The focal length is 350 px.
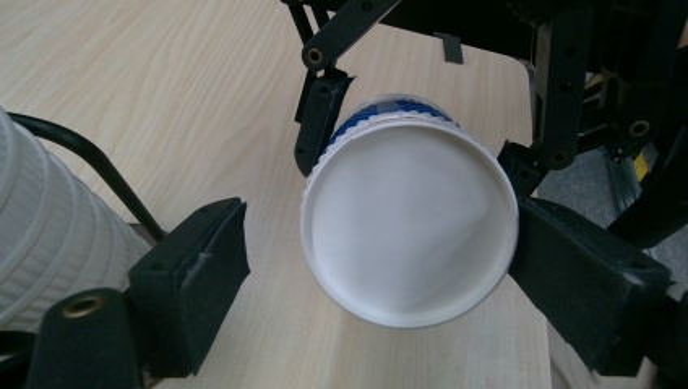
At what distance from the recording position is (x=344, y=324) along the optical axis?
228 mm

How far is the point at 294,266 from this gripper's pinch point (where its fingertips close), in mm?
144

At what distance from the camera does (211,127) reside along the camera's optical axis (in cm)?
29.7

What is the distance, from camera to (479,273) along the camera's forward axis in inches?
3.34

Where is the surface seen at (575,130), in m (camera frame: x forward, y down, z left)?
(0.109, -0.020, -0.072)

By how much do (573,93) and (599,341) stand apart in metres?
0.072

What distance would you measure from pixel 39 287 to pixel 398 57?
35.2cm

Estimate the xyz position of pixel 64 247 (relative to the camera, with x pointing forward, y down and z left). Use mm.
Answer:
(116, 17, 93)

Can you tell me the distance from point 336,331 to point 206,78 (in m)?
0.252

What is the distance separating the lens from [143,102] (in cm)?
30.2

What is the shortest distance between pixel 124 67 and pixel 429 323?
35.1 centimetres

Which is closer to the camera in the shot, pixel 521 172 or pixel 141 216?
pixel 521 172

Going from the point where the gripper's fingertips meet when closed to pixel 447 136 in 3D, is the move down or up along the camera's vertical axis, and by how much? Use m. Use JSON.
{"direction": "up", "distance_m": 0.020}

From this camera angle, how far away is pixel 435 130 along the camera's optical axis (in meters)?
0.076

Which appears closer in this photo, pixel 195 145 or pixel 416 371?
pixel 416 371

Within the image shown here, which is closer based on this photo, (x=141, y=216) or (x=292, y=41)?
(x=141, y=216)

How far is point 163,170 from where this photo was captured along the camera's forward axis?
271 mm

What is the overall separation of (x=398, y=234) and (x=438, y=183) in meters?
0.024

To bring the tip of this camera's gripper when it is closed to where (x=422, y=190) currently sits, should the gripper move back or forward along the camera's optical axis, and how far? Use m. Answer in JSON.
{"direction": "back", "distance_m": 0.032}

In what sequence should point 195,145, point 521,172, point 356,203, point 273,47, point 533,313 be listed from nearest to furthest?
point 356,203 → point 521,172 → point 533,313 → point 195,145 → point 273,47

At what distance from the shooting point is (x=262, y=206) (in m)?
0.265

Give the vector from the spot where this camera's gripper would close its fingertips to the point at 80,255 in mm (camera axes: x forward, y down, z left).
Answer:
(10, 14, 103)

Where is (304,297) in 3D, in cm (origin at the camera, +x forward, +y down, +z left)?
(23.4, 6.8, 2.7)

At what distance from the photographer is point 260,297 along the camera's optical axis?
0.756 feet

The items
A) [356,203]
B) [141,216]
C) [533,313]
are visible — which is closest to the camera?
[356,203]

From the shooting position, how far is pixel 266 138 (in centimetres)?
29.8

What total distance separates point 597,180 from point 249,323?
130.0 cm
